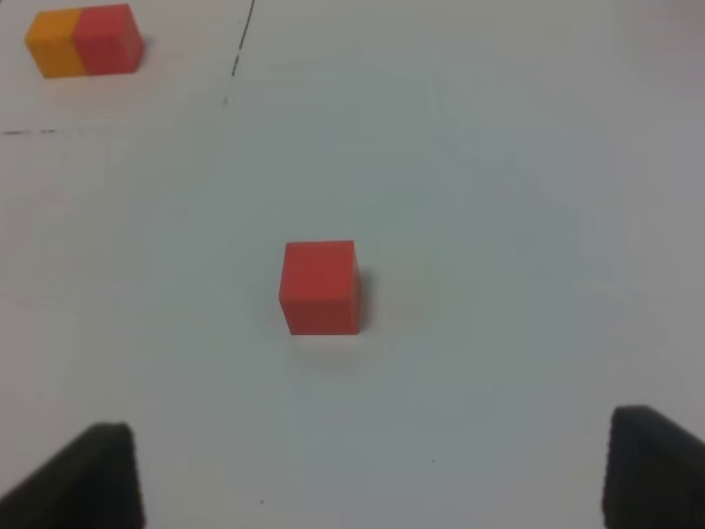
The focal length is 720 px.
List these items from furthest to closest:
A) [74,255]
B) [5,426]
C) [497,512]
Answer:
[74,255]
[5,426]
[497,512]

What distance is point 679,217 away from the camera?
45.0 cm

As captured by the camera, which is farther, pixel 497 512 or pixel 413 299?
pixel 413 299

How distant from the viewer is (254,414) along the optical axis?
39.3 centimetres

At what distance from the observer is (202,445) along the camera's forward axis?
384mm

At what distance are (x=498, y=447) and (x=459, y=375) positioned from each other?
45mm

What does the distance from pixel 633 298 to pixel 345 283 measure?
0.542 feet

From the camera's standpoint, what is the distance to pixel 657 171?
47.6 centimetres

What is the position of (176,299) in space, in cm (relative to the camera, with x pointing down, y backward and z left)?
(2.2, -45.0, 11.0)

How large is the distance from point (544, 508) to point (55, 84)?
508mm

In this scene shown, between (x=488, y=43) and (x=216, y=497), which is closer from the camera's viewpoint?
(x=216, y=497)

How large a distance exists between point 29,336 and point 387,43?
1.172ft

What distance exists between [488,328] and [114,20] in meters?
0.40

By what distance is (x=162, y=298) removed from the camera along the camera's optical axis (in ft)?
1.48

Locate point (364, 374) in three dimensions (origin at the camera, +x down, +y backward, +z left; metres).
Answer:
(0.061, -0.402, -0.007)

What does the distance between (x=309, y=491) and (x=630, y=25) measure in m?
0.44

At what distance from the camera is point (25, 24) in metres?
0.68

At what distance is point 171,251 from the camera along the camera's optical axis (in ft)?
1.56

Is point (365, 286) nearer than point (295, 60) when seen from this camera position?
Yes

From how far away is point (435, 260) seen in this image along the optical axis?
1.472 feet

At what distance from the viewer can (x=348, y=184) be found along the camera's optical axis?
0.50m

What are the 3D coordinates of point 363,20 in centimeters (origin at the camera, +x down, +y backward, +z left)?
(-20.9, -62.4, -0.9)

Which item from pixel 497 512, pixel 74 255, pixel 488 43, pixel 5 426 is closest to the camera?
pixel 497 512
